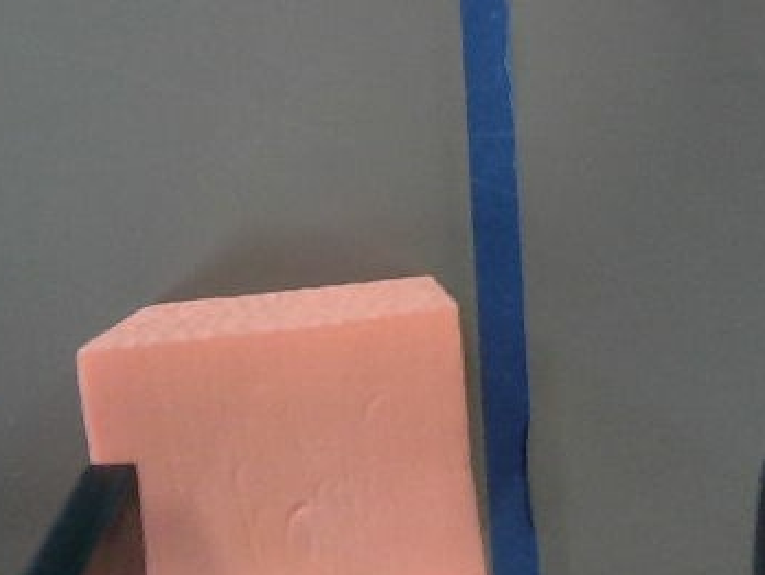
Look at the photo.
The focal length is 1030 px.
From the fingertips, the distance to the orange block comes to 2.7 cm.
